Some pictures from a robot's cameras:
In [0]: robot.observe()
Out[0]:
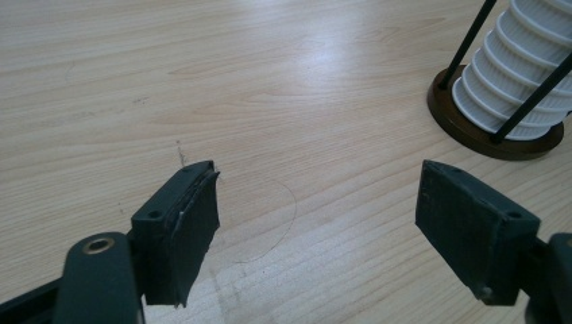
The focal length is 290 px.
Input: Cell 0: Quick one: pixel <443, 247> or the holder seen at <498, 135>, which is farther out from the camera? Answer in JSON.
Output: {"value": "holder seen at <498, 135>"}
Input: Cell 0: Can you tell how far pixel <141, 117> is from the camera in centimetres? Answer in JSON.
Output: {"value_cm": 22.6}
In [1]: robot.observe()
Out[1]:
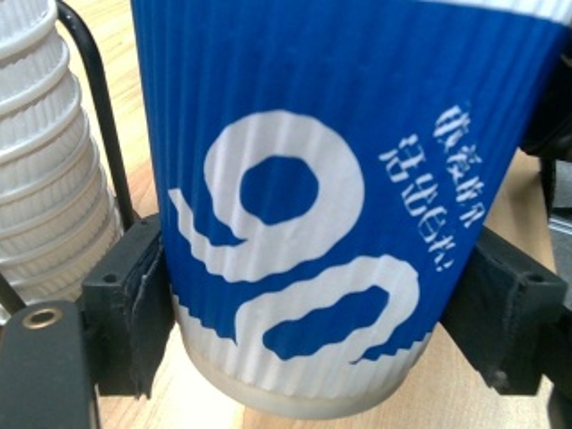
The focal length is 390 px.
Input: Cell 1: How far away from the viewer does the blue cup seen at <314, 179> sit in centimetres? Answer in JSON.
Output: {"value_cm": 5.3}
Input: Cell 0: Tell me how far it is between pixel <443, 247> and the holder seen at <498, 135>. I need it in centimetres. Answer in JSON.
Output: {"value_cm": 17.6}
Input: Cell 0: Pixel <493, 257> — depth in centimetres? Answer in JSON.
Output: {"value_cm": 6.8}
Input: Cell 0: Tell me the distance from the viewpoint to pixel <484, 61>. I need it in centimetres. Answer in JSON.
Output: {"value_cm": 21.1}
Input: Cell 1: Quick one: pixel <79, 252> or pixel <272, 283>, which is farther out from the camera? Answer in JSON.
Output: {"value": "pixel <79, 252>"}
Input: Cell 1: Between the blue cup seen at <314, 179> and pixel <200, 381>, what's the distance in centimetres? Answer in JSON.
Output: {"value_cm": 15.1}
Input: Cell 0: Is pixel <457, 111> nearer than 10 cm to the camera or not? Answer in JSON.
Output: {"value": false}
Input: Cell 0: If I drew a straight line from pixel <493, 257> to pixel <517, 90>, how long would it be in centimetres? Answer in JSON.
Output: {"value_cm": 18.3}
